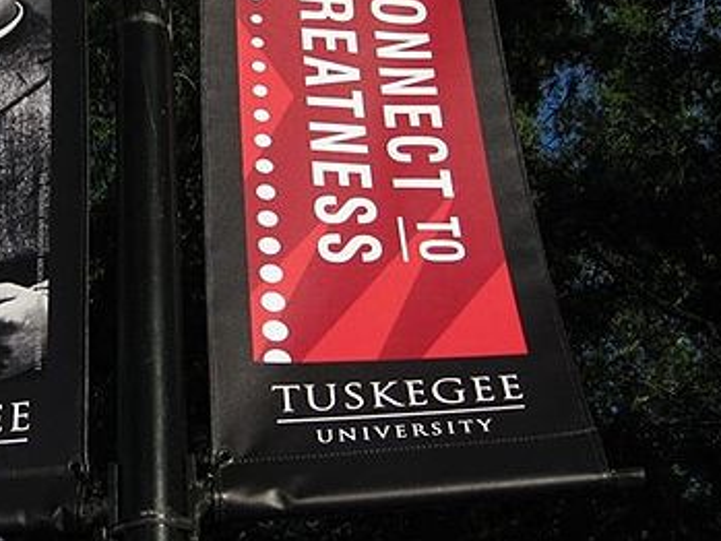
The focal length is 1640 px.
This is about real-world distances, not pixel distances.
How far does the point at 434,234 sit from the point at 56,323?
104 centimetres

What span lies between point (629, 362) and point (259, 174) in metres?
14.3

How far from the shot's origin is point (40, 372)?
12.5 feet

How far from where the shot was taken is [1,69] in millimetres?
4313

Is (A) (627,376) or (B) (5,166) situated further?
(A) (627,376)

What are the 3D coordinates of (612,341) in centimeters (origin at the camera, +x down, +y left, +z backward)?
(75, -266, -1797)

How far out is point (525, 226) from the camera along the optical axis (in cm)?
450

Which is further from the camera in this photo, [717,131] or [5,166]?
[717,131]

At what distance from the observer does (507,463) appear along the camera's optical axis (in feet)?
13.0

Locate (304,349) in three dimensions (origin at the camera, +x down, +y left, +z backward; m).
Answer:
(0.19, 0.14, -4.03)

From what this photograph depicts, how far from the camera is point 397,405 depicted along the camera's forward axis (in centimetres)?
402

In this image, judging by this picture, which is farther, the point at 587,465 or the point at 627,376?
the point at 627,376

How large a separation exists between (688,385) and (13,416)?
49.0 ft

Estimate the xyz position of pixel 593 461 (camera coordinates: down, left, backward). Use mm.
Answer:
(452, -549, -4025)

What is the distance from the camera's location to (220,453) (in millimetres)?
3813

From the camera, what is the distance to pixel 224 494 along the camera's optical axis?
12.3ft

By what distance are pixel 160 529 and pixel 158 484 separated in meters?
0.10

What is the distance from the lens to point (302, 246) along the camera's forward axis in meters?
4.18

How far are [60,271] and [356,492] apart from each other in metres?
0.91

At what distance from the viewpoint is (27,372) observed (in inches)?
151

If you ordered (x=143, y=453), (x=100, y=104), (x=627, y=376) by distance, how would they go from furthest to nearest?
1. (x=627, y=376)
2. (x=100, y=104)
3. (x=143, y=453)

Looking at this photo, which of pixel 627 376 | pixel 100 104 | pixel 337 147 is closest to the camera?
pixel 337 147

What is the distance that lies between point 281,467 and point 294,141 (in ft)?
3.14
